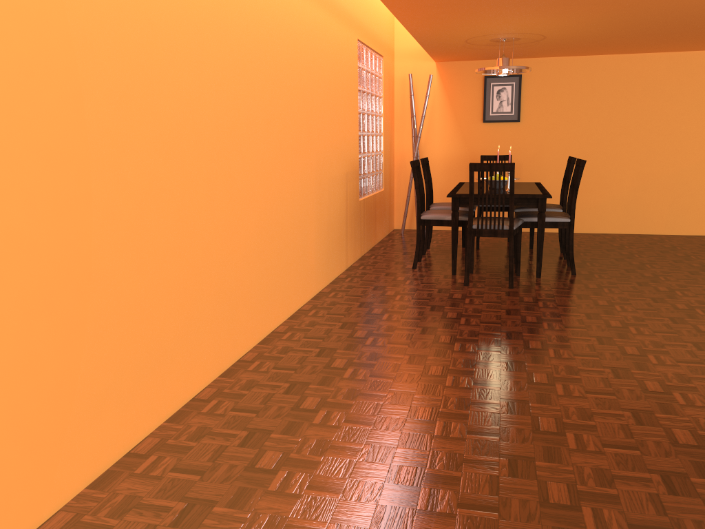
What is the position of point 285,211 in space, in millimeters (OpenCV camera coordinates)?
(-357, -284, 3249)

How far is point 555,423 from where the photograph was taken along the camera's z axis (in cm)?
207

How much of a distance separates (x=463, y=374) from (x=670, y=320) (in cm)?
141

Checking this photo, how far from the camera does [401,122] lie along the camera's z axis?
6.38 meters

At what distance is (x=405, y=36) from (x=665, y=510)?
549 cm

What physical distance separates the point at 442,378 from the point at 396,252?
284 centimetres

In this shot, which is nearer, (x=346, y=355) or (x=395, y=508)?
(x=395, y=508)

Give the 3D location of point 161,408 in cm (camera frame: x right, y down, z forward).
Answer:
(-66, 50, 210)

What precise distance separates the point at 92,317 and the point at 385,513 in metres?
0.97

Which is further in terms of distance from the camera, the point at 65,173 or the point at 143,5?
the point at 143,5

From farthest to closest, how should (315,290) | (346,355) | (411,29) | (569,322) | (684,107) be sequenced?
(684,107) > (411,29) > (315,290) > (569,322) > (346,355)

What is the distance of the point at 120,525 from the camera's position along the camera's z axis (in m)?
1.55

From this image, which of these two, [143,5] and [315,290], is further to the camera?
[315,290]

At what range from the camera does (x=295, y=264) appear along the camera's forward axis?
3.44 metres

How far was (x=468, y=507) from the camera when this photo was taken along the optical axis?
1605 millimetres

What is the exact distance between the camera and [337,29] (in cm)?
411

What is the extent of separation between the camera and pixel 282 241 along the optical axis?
3223 millimetres

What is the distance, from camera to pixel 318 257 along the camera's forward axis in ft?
12.7

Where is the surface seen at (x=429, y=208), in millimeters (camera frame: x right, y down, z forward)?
(639, -463, 5041)

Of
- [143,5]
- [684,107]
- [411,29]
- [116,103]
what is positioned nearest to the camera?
[116,103]

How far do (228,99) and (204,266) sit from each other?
71 cm

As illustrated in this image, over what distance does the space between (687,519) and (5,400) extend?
1.70m

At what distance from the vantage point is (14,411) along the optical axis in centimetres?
146
